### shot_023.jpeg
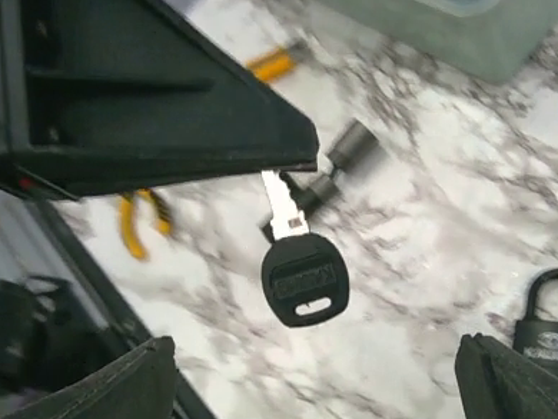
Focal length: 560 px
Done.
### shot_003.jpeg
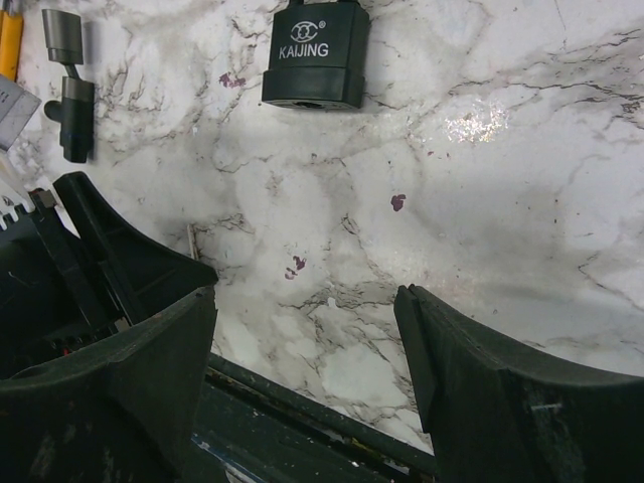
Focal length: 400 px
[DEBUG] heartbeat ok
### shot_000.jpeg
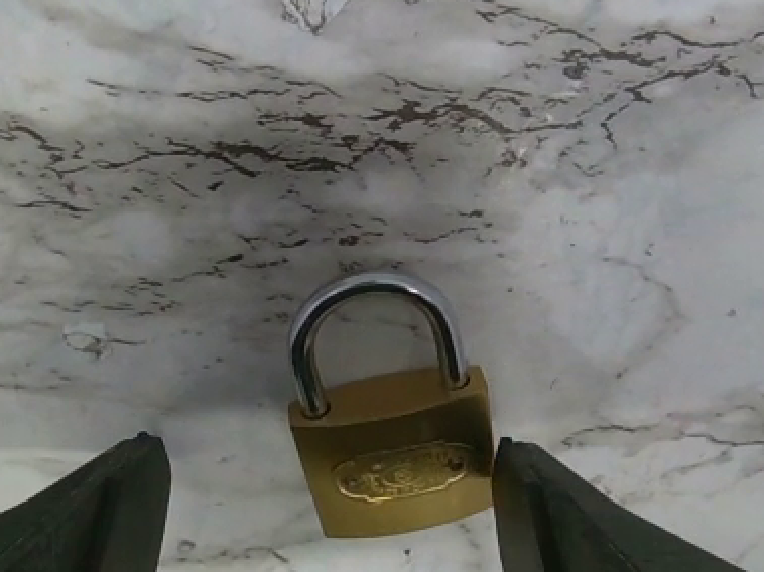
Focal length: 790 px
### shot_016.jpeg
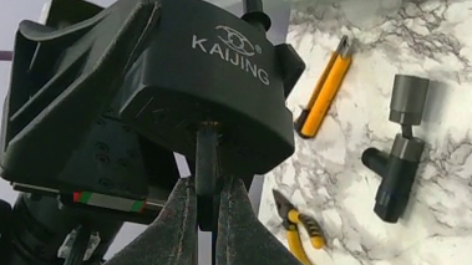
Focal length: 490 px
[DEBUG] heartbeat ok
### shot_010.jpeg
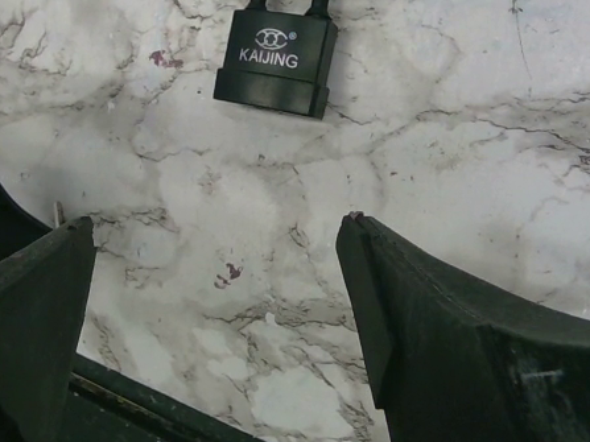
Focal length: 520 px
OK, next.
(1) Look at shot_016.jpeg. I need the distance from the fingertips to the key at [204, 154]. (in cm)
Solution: The gap is 1.1 cm.
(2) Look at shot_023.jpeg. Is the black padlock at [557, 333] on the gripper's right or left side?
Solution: Right, that's it.
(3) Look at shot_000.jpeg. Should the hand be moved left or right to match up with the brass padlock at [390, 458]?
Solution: Hmm, right.
